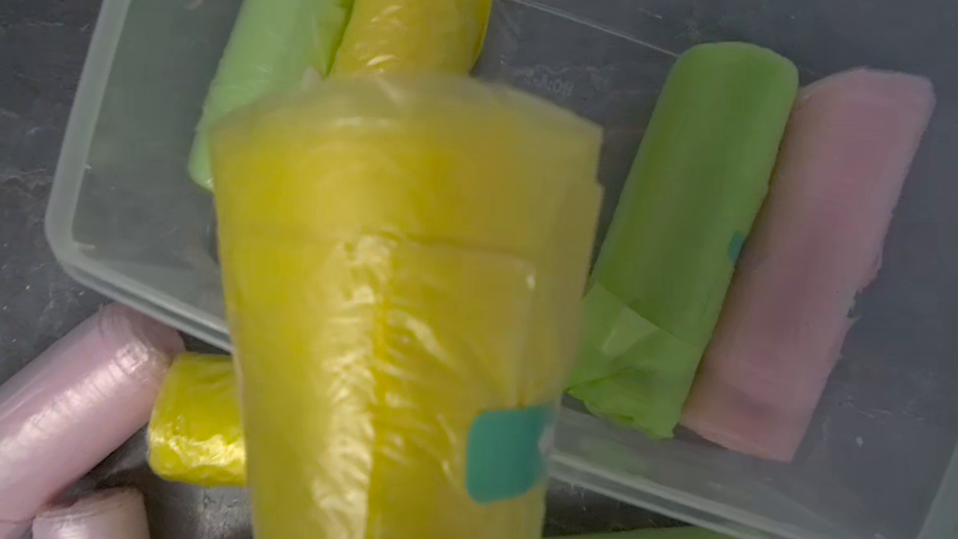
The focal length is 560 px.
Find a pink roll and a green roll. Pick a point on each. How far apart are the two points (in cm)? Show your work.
Pink roll: at (857, 122), depth ~ 20.9 cm
Green roll: at (692, 197), depth ~ 21.3 cm
Gap across the image ~ 6.6 cm
Depth gap = 21.3 - 20.9 = 0.4 cm
Total distance = sqrt(gap across the image**2 + depth gap**2) = sqrt(6.6**2 + 0.4**2) = 6.6 cm
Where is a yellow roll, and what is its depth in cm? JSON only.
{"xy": [421, 5], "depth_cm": 21.5}
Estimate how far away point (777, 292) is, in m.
0.214
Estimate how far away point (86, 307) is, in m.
0.272
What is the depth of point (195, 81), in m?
0.220
